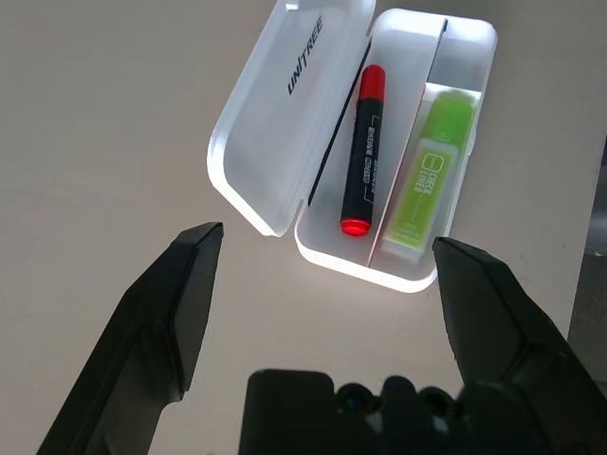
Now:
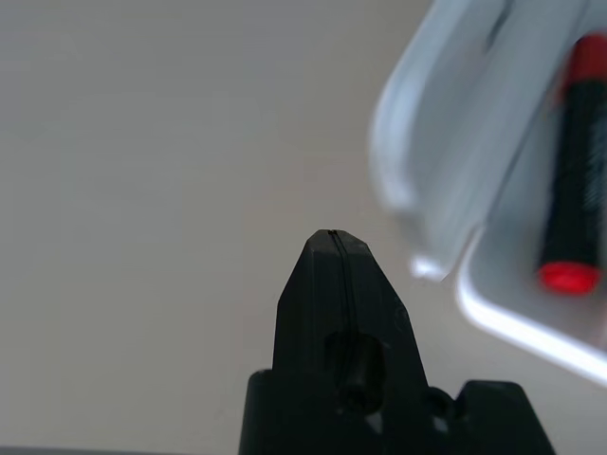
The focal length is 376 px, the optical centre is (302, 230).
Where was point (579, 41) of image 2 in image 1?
[365, 68]
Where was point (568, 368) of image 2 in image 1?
[358, 279]
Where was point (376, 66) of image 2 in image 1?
hidden
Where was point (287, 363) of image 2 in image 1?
on the gripper
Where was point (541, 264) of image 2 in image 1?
[340, 220]
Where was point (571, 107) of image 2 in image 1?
[360, 116]
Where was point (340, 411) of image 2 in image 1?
on the gripper
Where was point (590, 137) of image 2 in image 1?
[367, 137]
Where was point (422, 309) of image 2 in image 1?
[275, 257]
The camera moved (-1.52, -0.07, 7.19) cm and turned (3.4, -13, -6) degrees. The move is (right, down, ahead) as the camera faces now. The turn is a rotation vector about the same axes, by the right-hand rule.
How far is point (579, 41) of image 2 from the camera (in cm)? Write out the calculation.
In image 1: (365, 68)
Lens distortion: small
Without the rotation = (365, 68) rotated by (-3.4, 13, 6) degrees = (472, 96)
Parallax in x = 472 - 579 = -107 px
Pixels from centre = 472 - 302 = 170 px
Depth = (focal length · move right - pixels from centre · move ahead) / parallax = (376 · (-1.52) - 170 · 7.19) / (-107) = (-571.52 - 1222.3) / (-107) = -1793.82 / (-107) = 16.8 cm
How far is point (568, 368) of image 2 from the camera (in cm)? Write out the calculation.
In image 1: (358, 279)
Lens distortion: small
Without the rotation = (358, 279) rotated by (-3.4, 13, 6) degrees = (444, 316)
Parallax in x = 444 - 568 = -124 px
Pixels from centre = 444 - 302 = 142 px
Depth = (focal length · move right - pixels from centre · move ahead) / parallax = (376 · (-1.52) - 142 · 7.19) / (-124) = (-571.52 - 1020.98) / (-124) = -1592.5 / (-124) = 12.8 cm
